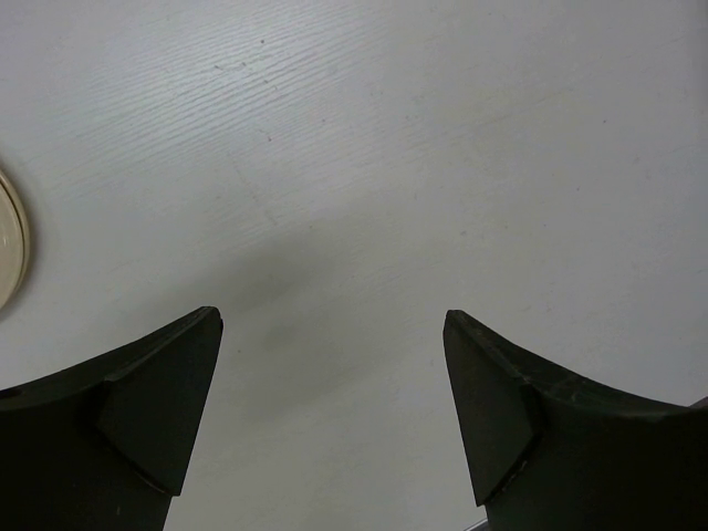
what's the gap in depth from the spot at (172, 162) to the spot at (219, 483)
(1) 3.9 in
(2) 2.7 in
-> (2)
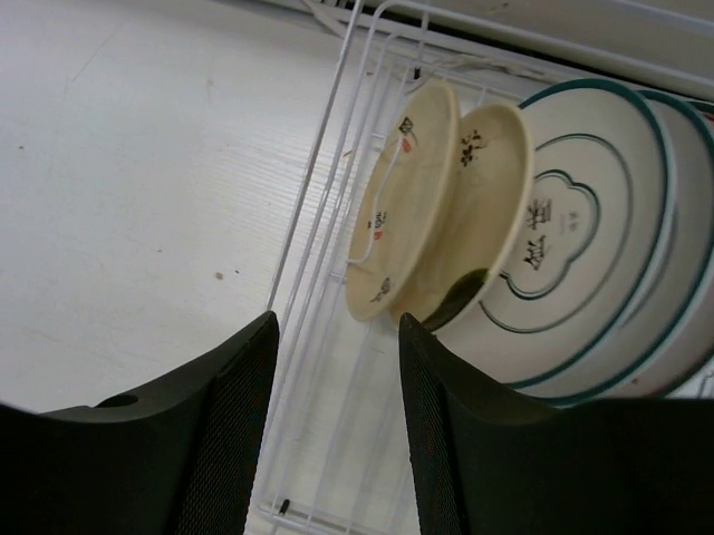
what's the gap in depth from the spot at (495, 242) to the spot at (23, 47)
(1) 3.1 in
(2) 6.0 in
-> (2)
